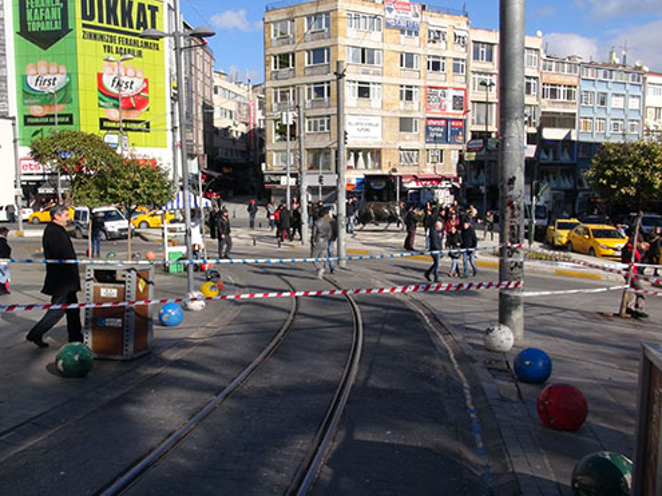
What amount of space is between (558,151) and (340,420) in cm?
6140

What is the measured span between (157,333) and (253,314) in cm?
231

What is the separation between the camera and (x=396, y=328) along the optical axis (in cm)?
1084

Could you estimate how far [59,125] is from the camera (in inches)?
2145

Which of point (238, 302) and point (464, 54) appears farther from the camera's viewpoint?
point (464, 54)

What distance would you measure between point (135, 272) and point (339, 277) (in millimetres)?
9198

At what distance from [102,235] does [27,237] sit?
4.26m

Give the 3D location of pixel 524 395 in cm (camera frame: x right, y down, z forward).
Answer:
(214, 163, 718)

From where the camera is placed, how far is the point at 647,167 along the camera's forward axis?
23.4 m

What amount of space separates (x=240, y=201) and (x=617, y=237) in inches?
2033

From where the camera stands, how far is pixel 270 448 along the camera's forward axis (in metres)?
5.57

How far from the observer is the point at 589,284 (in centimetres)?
1796

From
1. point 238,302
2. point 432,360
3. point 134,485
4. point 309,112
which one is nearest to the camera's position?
point 134,485

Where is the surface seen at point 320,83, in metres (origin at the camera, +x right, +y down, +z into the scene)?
(-0.90, -13.42, 52.00)

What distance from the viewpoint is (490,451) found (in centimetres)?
572

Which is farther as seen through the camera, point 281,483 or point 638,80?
point 638,80

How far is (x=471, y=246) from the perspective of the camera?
1741 cm

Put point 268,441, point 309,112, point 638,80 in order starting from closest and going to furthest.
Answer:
point 268,441 → point 309,112 → point 638,80

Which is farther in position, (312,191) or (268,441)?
(312,191)

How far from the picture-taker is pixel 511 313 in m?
9.62

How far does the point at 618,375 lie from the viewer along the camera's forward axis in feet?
26.5

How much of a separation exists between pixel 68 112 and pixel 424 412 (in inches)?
2168

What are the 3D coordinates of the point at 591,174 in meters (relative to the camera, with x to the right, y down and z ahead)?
(10.22, -2.89, 25.69)
